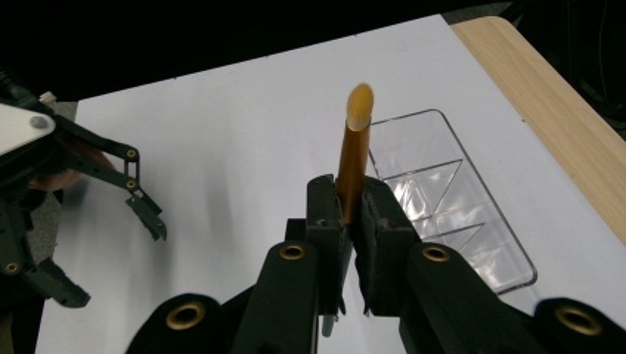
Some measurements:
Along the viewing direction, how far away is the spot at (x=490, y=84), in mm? About 374 millimetres.
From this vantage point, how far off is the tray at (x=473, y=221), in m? About 0.217 metres.
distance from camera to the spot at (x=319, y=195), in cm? About 9.2 centimetres.
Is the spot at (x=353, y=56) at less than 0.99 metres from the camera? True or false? True.
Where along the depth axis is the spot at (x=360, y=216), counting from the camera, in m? About 0.092 metres.
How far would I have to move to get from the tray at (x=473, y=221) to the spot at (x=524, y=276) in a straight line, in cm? About 4.8 centimetres.
